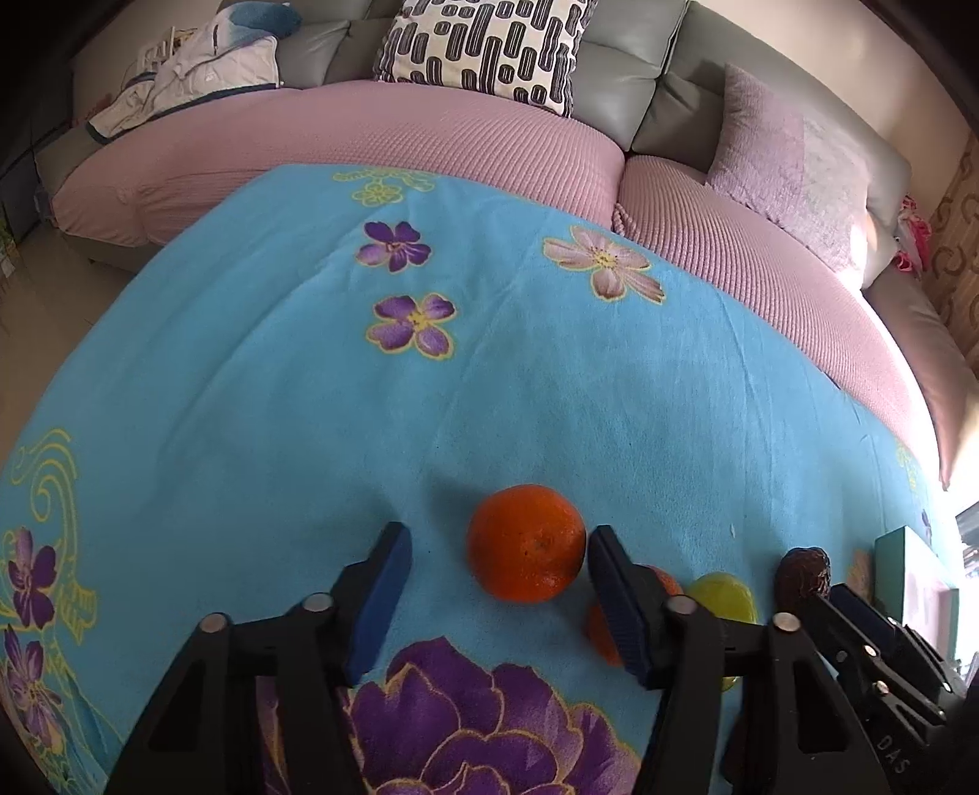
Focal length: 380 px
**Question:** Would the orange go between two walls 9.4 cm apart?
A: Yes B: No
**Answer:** A

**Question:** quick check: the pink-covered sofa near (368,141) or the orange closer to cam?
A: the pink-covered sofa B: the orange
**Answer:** B

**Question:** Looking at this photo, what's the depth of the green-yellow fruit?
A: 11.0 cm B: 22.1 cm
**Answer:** A

